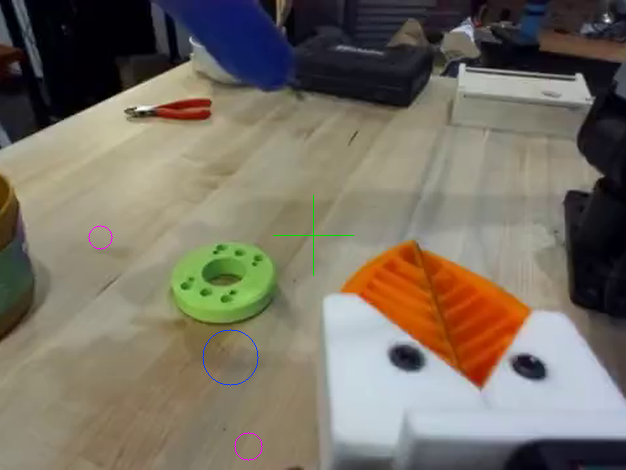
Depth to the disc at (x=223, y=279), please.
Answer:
42.2 cm
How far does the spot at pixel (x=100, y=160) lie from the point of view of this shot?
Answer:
60.8 cm
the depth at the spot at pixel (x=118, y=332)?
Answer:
37.3 cm
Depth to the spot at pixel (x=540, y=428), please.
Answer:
8.4 cm
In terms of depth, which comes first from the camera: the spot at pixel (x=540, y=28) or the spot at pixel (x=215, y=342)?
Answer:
the spot at pixel (x=215, y=342)
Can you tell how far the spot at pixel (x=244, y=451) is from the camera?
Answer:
29.7 cm
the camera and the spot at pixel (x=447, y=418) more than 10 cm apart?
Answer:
no
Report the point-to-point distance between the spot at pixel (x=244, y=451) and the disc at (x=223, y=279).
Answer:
16.2 cm
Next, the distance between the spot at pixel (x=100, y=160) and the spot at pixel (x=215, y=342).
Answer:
36.1 cm
